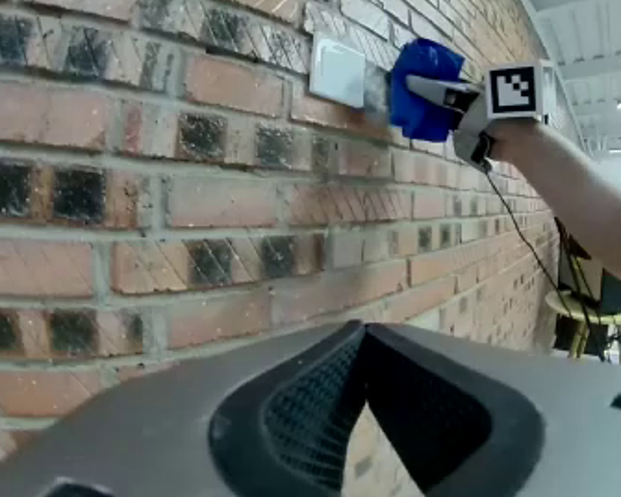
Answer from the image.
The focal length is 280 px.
Need depth of pixel (x=249, y=101) from the camera.
A: 0.271 m
B: 0.168 m
=> A
how far behind pixel (x=193, y=288), depth-wise, is pixel (x=573, y=117)?
A: 0.632 m
B: 0.334 m
C: 1.193 m
D: 2.254 m
=> D
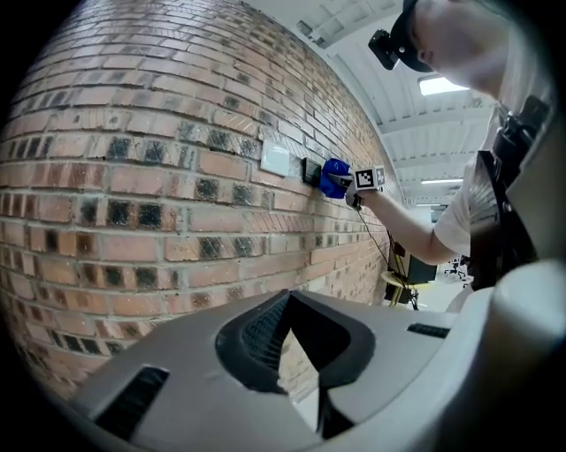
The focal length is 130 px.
Need depth of pixel (x=344, y=148) from the camera.
A: 0.153 m
B: 0.075 m
C: 0.311 m
D: 0.633 m
=> D
how far behind pixel (x=379, y=219), depth-wise, is pixel (x=355, y=295)?
A: 0.471 m
B: 0.254 m
=> A
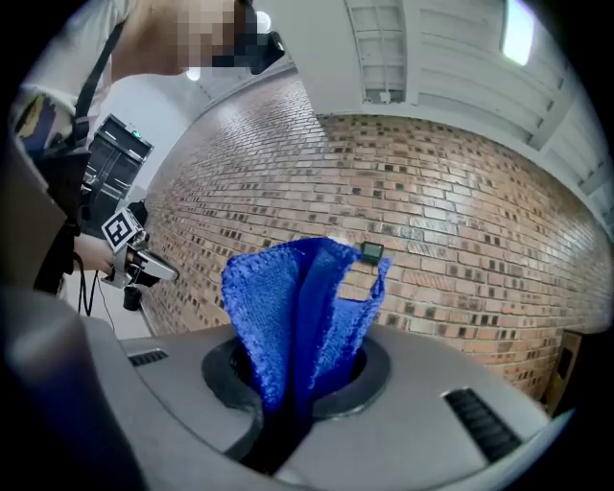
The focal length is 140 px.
Need depth of pixel (x=366, y=173) from the camera.
A: 0.707 m
B: 0.468 m
C: 0.309 m
=> A
